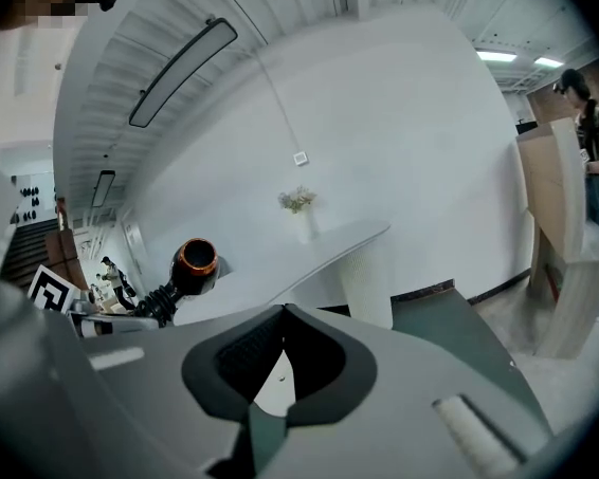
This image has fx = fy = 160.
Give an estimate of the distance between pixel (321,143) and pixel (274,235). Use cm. The segment joining pixel (321,143) and pixel (274,235) has a length of 81.9 cm.
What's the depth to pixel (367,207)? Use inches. From the viewpoint of this photo, pixel (367,207) is 42.8 in away.
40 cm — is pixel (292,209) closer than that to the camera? No.
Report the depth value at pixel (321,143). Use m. Pixel (321,143) lies at roughly 1.051 m from the camera.
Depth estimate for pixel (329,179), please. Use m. In this image, the depth of pixel (329,179) is roughly 1.107 m.
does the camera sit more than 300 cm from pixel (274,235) No.
